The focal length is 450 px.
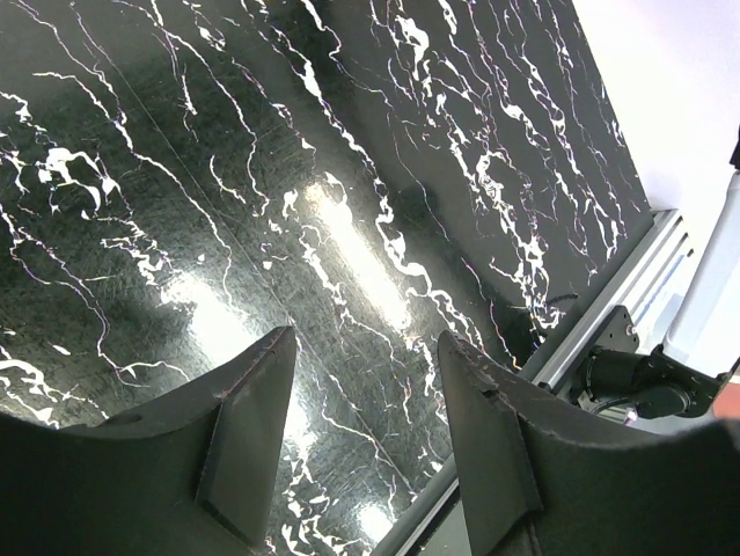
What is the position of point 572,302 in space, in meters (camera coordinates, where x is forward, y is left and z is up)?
(0.540, -0.244, -0.030)

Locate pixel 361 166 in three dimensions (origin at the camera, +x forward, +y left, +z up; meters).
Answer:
(0.391, 0.007, 0.096)

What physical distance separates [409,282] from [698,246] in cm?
55.7

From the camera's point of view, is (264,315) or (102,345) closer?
(102,345)

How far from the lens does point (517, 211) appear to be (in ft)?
1.609

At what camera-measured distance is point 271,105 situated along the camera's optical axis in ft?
1.148

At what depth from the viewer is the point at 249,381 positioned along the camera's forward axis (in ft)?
0.317

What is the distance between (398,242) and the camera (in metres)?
0.410

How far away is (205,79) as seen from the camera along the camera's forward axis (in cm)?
32.5

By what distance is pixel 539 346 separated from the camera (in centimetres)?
50.8

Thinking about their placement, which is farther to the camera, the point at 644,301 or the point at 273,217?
the point at 644,301

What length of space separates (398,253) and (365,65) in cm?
16.7

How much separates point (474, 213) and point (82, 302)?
1.134 feet

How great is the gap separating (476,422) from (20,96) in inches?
12.64

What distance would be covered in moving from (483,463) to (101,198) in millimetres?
293

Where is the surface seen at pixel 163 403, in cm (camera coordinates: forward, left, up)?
(8.2, 3.8, -2.3)

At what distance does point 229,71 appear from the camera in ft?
1.096

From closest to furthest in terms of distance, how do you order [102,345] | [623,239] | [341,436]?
[102,345] → [341,436] → [623,239]

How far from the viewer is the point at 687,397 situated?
424mm

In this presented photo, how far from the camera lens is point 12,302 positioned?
0.266 meters

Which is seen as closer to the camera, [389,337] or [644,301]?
[389,337]

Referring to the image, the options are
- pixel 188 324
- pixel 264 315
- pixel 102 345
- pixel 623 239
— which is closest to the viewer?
pixel 102 345

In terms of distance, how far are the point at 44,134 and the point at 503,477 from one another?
1.056ft
